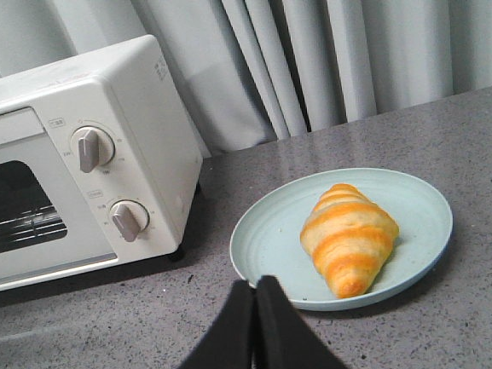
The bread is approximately 78 mm in width.
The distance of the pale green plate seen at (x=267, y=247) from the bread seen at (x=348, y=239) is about 108 mm.
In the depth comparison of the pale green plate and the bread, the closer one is the bread.
